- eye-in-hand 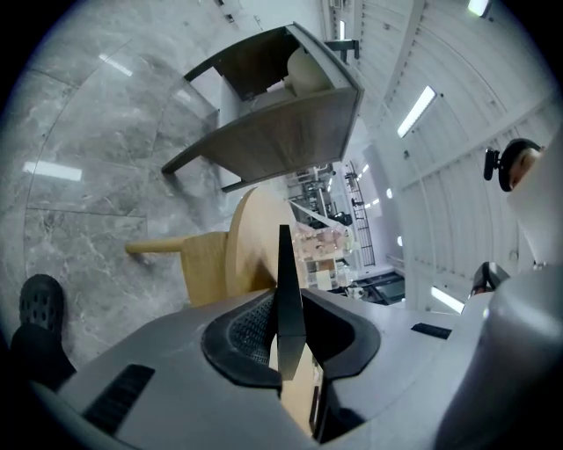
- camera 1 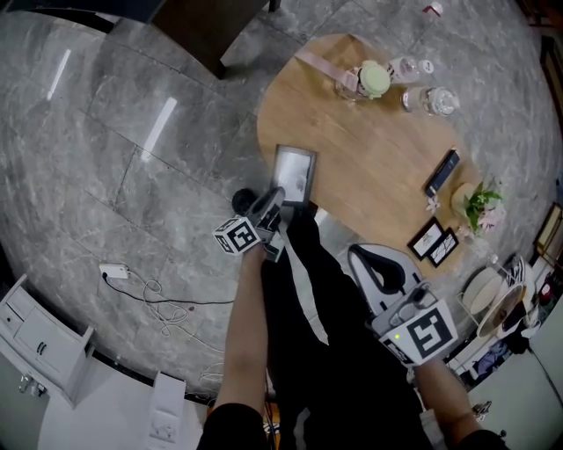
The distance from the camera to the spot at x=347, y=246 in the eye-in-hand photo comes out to 1.2 ft.
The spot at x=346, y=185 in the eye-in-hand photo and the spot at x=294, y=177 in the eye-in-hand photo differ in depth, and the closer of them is the spot at x=294, y=177 in the eye-in-hand photo.
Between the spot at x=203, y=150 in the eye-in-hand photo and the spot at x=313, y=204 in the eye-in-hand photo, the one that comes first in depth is the spot at x=203, y=150 in the eye-in-hand photo.
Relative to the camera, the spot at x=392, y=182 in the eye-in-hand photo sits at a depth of 9.3 ft.
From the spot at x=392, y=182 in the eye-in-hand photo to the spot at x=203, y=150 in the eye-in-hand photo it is 13.0 ft.
